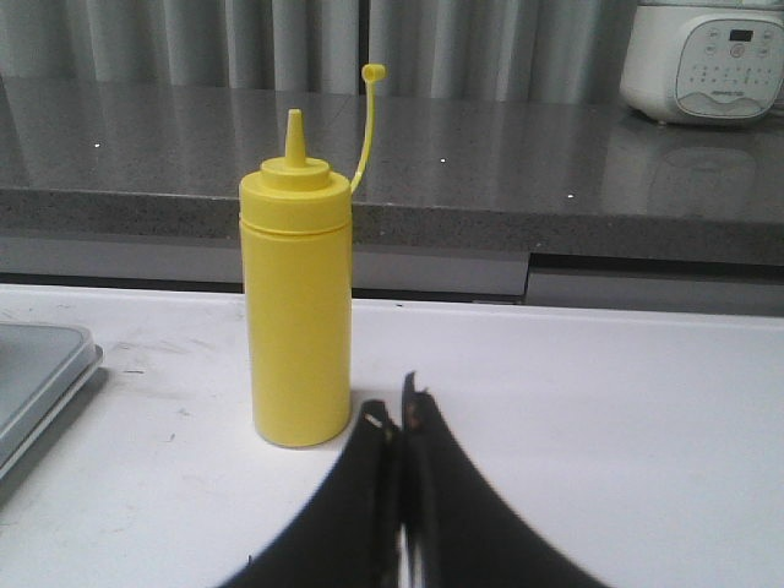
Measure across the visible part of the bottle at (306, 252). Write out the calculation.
True span ≈ 5.9 cm
Edges: (242, 246), (350, 257)
Span in the image = √((350 - 242)² + (257 - 246)²) = 109 px
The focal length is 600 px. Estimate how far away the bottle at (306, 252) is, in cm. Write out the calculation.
Depth = focal length × true span / span in the image = 600 × 5.9 / 109 = 32.5 cm
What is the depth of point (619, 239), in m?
0.526
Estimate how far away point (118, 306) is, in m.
0.533
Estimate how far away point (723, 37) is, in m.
0.820
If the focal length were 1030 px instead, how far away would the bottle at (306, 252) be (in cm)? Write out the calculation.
Depth = focal length × true span / span in the image = 1030 × 5.9 / 109 = 55.8 cm
